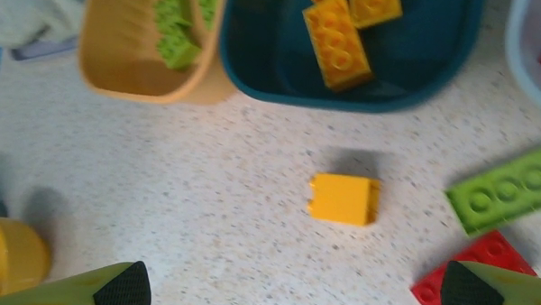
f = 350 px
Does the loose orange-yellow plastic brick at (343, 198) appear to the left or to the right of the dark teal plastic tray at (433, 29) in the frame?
left
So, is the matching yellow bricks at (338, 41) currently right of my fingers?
Yes.
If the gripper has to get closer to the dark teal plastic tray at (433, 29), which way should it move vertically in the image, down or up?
up
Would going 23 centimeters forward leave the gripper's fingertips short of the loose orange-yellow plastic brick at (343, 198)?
No.
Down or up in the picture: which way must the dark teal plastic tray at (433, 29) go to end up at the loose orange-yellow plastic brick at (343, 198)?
down
